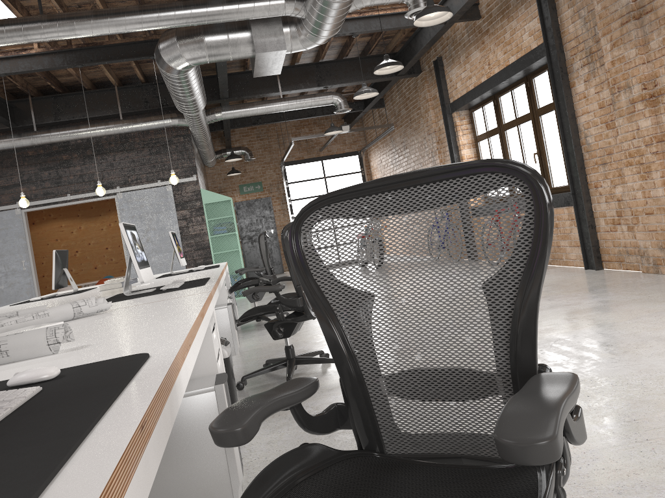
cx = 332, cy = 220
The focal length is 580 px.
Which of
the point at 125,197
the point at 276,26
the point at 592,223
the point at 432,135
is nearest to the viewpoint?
the point at 276,26

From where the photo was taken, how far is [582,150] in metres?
6.47

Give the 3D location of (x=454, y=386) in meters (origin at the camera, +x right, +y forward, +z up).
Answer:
(0.26, 1.21, -0.35)

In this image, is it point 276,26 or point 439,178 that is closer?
point 439,178

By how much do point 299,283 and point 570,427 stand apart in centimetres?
297

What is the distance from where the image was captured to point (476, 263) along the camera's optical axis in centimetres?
116

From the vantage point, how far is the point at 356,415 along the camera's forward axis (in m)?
1.31

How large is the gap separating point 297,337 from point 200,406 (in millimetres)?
3318

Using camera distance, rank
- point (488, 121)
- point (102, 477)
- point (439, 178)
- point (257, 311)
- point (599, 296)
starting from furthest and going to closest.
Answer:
point (488, 121) → point (599, 296) → point (257, 311) → point (439, 178) → point (102, 477)

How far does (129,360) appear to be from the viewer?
1289 mm

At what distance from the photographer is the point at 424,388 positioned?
1245 mm

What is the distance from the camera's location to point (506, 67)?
25.6ft

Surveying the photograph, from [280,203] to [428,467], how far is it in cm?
1454

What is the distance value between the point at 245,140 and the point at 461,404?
1480cm

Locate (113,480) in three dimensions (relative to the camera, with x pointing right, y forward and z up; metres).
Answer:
(-0.24, 0.63, -0.29)

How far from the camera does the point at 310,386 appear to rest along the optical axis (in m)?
1.22

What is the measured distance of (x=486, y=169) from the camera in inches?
44.7

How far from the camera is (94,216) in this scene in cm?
1484

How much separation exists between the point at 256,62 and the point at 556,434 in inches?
235

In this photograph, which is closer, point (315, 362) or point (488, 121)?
point (315, 362)

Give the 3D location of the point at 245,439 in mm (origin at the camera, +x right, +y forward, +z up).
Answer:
(-156, 1027, -394)

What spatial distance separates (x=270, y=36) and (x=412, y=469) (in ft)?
17.8

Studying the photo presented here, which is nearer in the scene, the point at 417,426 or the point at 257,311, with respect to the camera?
the point at 417,426
